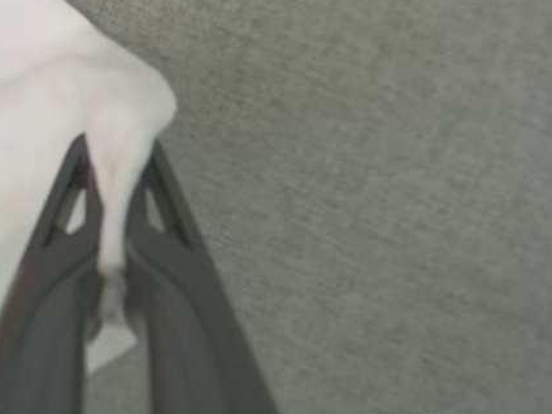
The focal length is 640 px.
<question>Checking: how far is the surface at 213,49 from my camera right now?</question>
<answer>About 0.145 m</answer>
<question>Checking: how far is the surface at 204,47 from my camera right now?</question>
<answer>About 0.145 m</answer>
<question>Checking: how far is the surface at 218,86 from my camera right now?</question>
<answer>About 0.147 m</answer>
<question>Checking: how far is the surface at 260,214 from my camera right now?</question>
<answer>About 0.154 m</answer>
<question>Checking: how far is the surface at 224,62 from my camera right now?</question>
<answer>About 0.146 m</answer>
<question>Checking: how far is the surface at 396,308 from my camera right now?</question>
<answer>About 0.166 m</answer>
